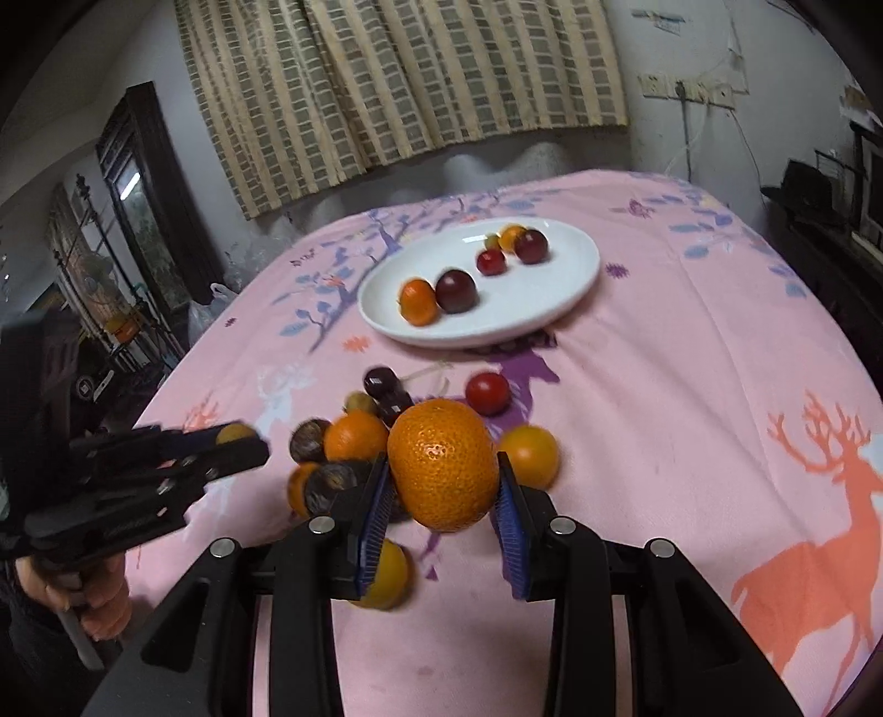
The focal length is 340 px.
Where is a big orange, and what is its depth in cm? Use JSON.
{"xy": [442, 459], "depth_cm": 9.9}
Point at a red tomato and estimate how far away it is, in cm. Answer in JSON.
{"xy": [489, 394], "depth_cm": 22.6}
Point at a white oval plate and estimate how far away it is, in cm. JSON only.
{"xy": [522, 299], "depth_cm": 31.5}
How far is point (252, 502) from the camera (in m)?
0.232
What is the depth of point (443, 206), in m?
0.589
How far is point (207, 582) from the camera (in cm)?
5.2
